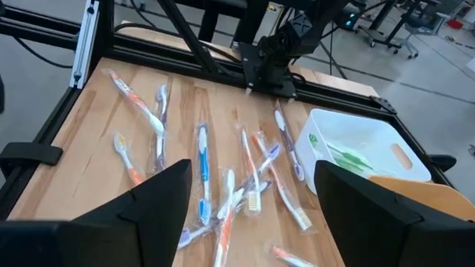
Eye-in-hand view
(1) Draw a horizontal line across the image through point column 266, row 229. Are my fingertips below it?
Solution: No.
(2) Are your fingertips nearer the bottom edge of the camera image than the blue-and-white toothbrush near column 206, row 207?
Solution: No.
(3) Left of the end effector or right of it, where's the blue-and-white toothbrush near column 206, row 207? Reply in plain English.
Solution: Relative to the gripper, the blue-and-white toothbrush near column 206, row 207 is on the left.
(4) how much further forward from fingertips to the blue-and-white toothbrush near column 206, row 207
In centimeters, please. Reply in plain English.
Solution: Moving straight along its axis, the tool tip reaches the level of the blue-and-white toothbrush near column 206, row 207 after 17.2cm.
